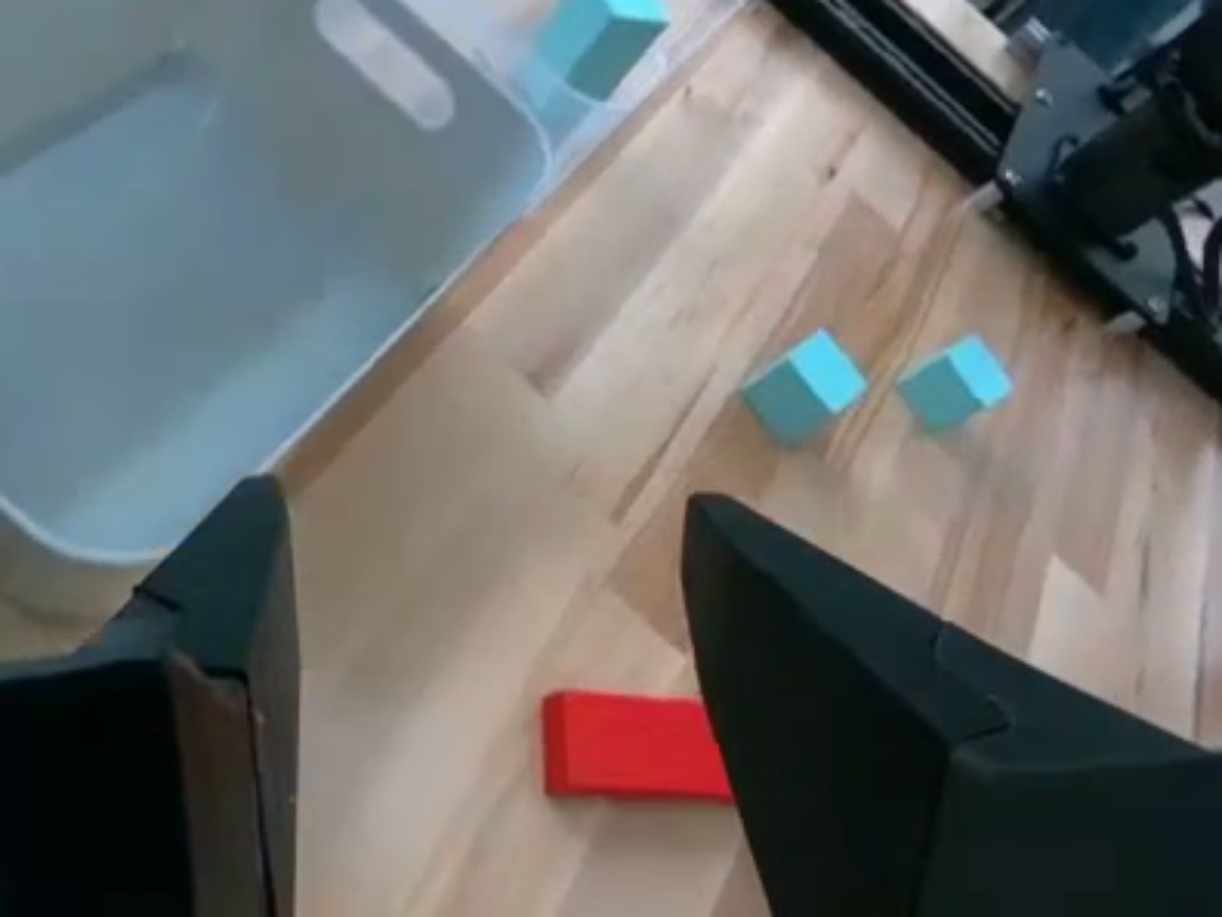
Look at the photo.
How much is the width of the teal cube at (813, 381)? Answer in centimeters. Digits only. 3.0
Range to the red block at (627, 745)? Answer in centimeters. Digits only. 29.8
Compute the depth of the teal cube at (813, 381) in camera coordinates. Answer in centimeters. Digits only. 38.7
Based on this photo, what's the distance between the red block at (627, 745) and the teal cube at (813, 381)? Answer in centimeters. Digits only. 16.3
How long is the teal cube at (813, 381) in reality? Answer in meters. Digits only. 0.042
